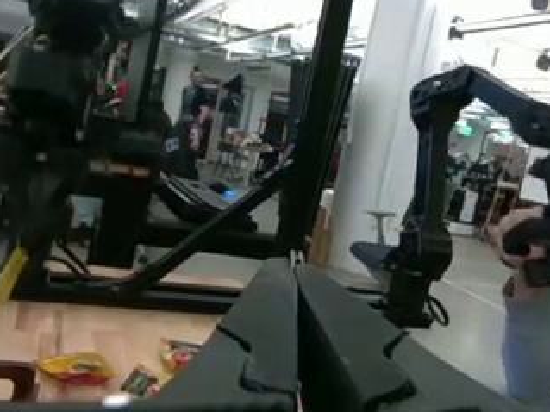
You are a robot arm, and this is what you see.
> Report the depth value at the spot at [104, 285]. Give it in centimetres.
74.1
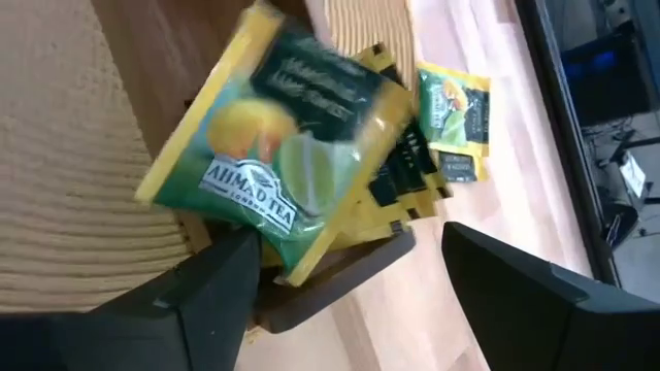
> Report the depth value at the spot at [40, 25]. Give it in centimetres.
13.0
